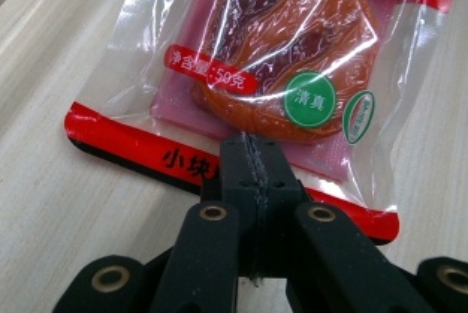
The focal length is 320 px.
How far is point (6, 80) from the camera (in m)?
0.11
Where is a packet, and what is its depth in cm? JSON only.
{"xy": [277, 50], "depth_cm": 10.7}
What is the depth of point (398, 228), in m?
0.11
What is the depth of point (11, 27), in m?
0.12
